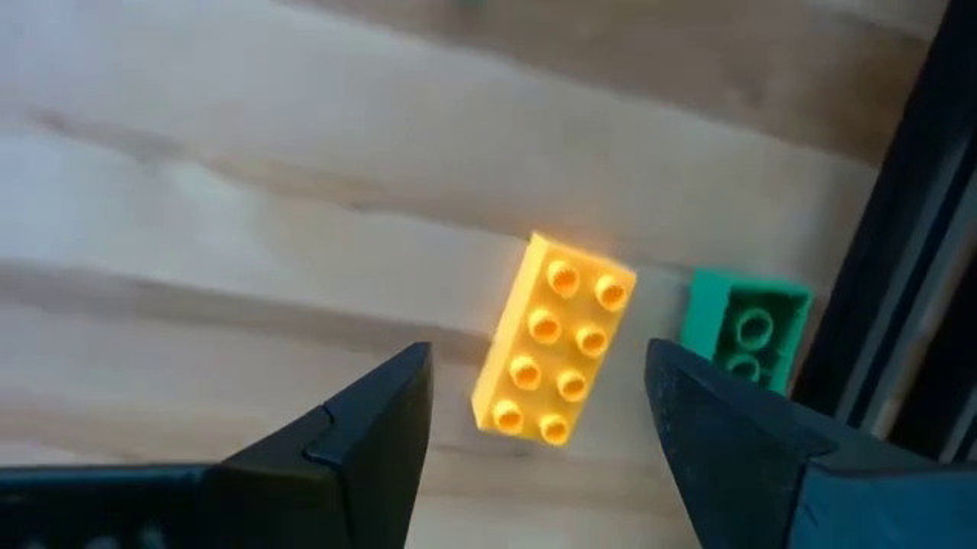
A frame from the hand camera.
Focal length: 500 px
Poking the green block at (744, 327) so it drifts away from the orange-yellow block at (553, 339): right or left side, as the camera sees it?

Left

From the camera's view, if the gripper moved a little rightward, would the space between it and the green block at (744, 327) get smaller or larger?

Smaller

